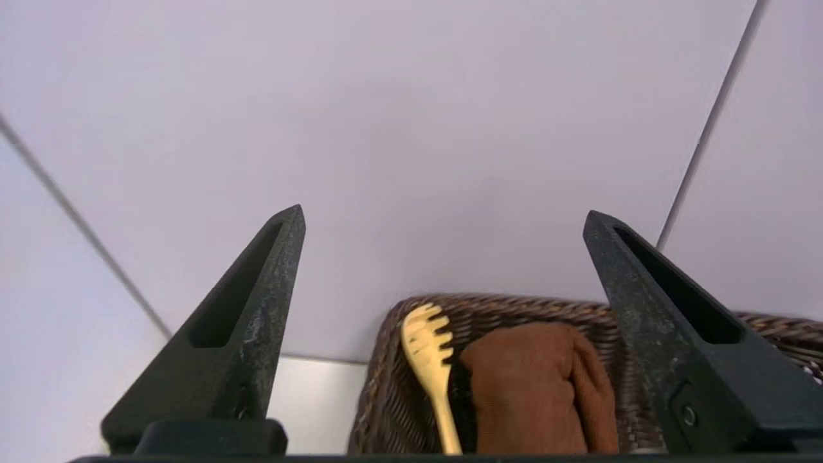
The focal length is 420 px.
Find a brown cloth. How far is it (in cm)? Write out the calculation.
Location: (541, 386)
Edge pixels: (474, 398), (610, 384)
Size in pixels = √((610 − 474)² + (398 − 384)²) = 137 px
Real size ≈ 8.3 cm
Distance from the camera = focal length × real size / size in pixels = 420 × 8.3 / 137 = 25.4 cm
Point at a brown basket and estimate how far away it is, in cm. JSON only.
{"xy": [395, 428], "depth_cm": 28.4}
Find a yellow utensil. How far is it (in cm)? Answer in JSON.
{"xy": [424, 341], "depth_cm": 27.5}
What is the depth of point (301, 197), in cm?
26.8
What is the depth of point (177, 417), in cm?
6.1
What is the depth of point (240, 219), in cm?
28.8
